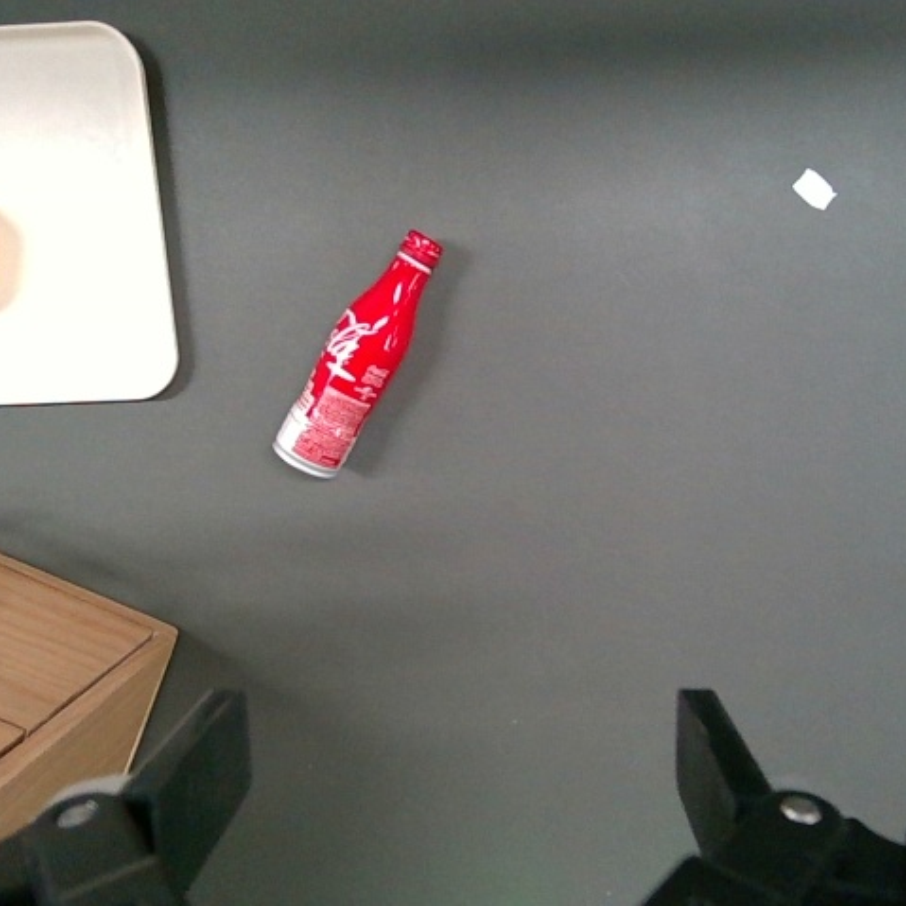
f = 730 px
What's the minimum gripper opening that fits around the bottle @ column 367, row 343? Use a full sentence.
To grasp the bottle @ column 367, row 343, the gripper must open about 5.0 centimeters.

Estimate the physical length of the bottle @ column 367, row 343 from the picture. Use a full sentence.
Judging from the image, the bottle @ column 367, row 343 is about 18.5 centimeters long.

